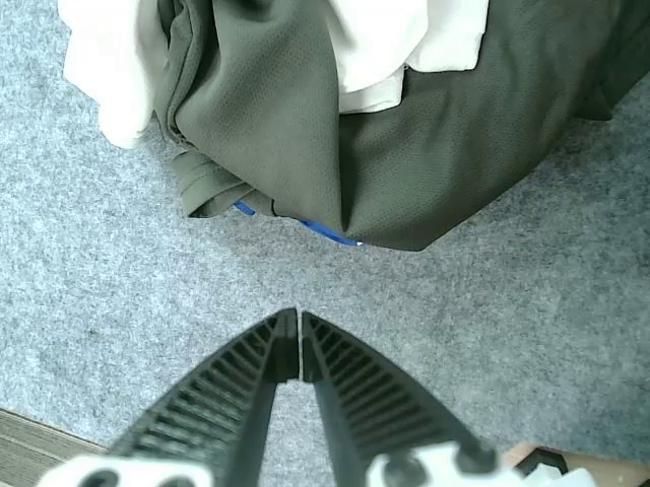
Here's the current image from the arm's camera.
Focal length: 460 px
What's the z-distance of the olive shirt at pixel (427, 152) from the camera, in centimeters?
about 18.0cm

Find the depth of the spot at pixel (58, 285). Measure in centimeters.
about 30.7cm

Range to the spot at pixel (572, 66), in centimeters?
about 17.2cm

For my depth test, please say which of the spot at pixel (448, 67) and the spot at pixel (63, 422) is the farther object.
the spot at pixel (63, 422)

